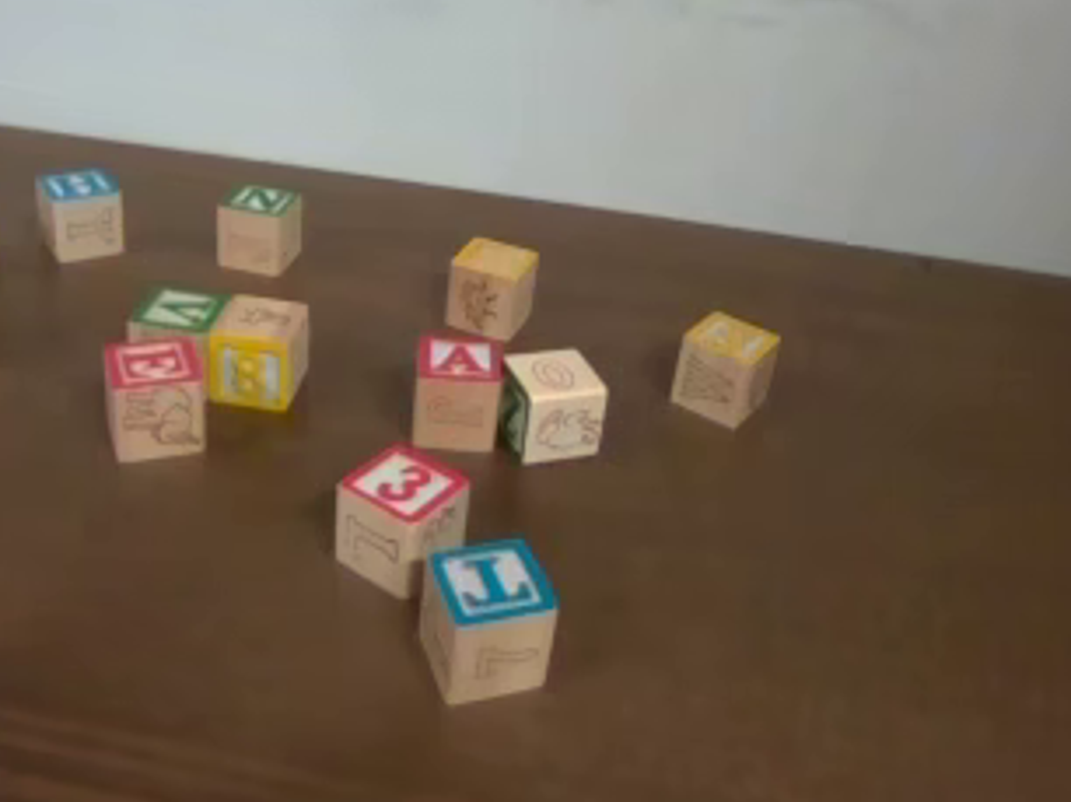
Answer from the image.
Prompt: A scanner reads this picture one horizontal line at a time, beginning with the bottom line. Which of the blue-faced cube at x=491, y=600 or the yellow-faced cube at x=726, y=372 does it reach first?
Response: the blue-faced cube

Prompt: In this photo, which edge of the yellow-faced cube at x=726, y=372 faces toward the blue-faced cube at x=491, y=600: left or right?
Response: left

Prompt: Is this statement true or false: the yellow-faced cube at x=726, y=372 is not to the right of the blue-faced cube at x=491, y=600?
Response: false

